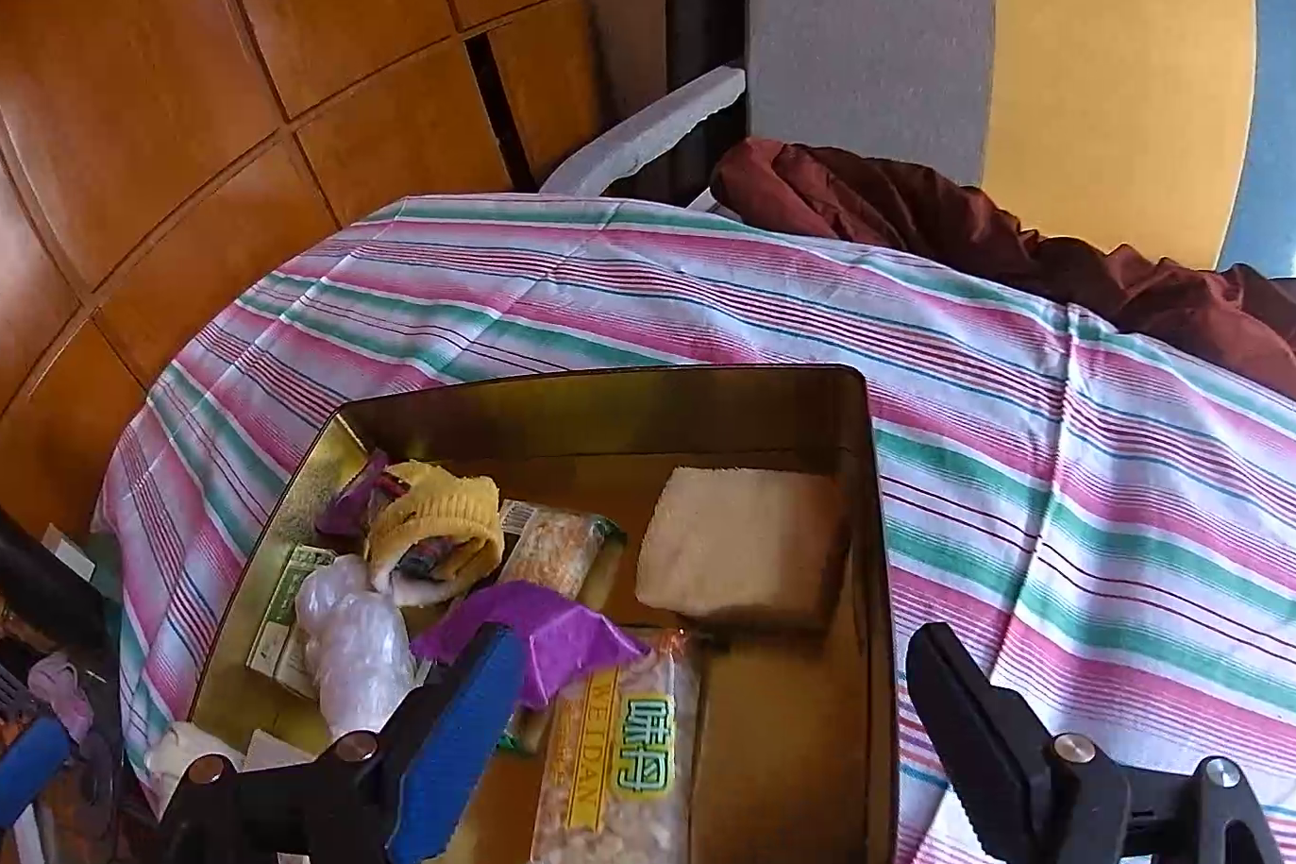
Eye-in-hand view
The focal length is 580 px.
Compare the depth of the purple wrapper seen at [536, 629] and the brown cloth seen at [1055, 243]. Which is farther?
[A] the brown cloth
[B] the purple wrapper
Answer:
[A] the brown cloth
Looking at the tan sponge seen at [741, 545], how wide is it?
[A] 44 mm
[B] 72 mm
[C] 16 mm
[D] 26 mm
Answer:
[B] 72 mm
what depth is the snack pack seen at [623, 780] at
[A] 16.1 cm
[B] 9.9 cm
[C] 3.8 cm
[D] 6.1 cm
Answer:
[A] 16.1 cm
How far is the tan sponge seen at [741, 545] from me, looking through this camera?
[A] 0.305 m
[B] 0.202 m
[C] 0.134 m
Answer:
[B] 0.202 m
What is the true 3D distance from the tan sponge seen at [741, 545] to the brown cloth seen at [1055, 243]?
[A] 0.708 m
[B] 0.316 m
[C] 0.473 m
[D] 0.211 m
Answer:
[B] 0.316 m
